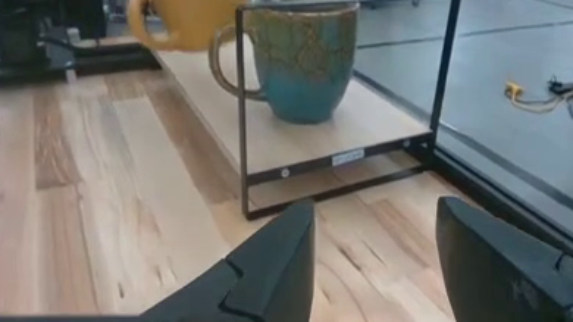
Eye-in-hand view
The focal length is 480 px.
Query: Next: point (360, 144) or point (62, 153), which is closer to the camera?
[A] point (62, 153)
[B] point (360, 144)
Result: B
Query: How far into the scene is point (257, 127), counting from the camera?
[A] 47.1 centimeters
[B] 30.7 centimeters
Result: A
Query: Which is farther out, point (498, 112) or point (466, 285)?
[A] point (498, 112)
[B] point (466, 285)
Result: A
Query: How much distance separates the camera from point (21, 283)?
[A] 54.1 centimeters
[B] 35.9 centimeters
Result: B
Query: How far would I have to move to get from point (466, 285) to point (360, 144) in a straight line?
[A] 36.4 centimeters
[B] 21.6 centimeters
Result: A
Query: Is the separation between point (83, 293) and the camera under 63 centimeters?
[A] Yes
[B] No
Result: A
